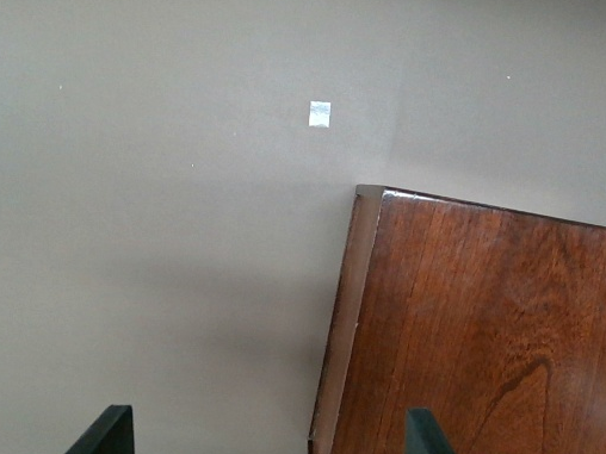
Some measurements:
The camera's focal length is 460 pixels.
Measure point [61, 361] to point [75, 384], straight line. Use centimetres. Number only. 3.5
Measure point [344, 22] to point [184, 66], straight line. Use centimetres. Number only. 19.6
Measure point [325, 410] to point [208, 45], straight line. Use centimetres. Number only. 43.6
